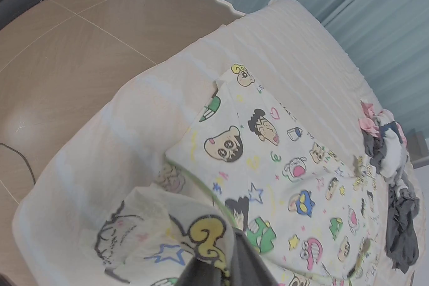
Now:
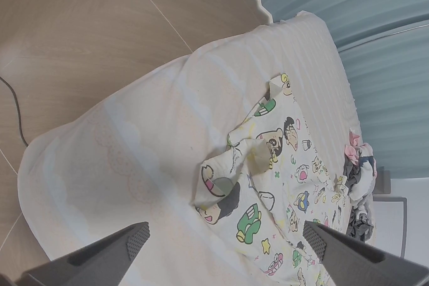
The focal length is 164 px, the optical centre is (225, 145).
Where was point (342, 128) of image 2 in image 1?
[349, 101]
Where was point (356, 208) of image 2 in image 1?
[394, 184]
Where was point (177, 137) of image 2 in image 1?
[104, 169]
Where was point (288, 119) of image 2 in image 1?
[257, 111]
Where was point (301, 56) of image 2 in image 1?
[267, 41]
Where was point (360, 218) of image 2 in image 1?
[401, 195]
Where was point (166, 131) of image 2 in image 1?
[93, 165]
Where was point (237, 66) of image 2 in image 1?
[172, 77]
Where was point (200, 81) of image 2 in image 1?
[127, 107]
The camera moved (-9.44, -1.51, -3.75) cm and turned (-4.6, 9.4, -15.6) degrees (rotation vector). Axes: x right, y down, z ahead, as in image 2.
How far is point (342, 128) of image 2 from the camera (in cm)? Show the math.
Same point in image 1: (349, 101)
Lens distortion: too large to triangulate
Estimated depth ≈ 61.9 cm
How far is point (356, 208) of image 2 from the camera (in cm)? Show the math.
Same point in image 1: (394, 184)
Lens distortion: too large to triangulate
Estimated depth ≈ 68.8 cm
